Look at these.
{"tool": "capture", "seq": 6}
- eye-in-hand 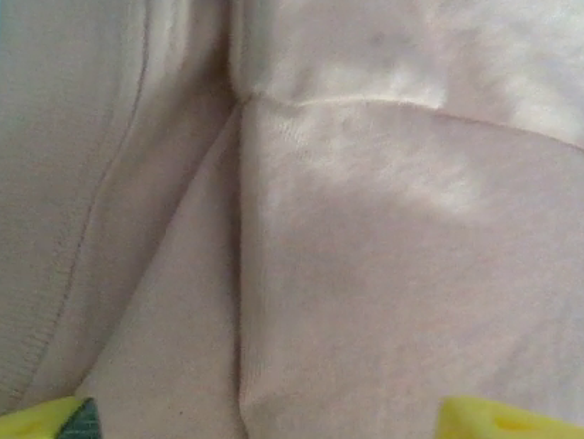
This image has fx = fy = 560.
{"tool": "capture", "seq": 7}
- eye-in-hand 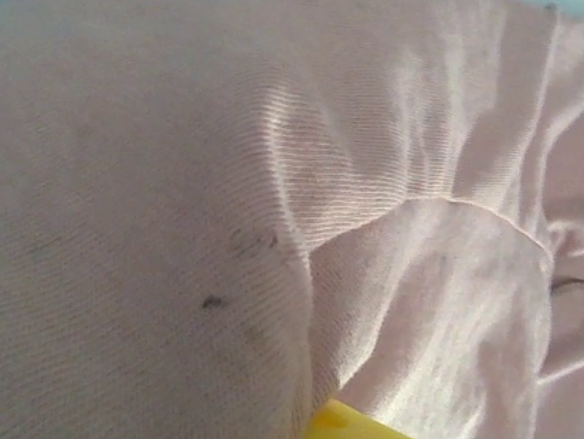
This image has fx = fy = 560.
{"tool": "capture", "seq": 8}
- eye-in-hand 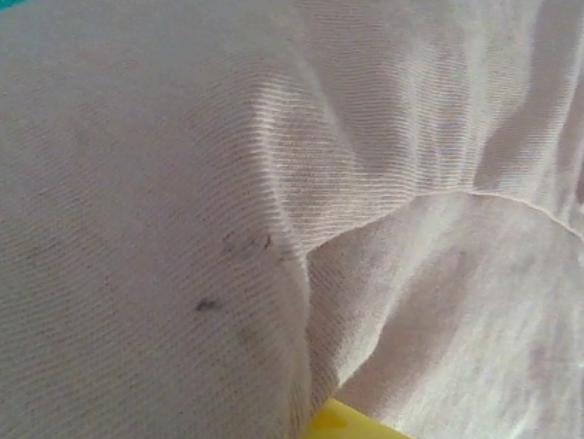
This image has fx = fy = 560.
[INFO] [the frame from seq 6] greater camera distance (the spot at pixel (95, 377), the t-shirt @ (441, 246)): the t-shirt @ (441, 246)
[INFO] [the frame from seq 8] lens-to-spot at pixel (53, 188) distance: 69 millimeters
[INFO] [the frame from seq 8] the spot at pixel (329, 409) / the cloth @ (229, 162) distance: 41 millimeters
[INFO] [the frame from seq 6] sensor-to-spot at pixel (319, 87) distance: 111 millimeters
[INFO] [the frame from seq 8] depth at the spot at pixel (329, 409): 85 millimeters
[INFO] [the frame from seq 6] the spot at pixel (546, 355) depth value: 155 millimeters
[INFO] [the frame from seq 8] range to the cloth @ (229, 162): 72 millimeters
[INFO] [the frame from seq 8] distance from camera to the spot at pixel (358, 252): 94 millimeters
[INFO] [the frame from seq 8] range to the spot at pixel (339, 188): 82 millimeters
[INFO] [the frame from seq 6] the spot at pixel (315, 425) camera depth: 124 millimeters
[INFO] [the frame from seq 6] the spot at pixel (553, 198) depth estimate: 152 millimeters
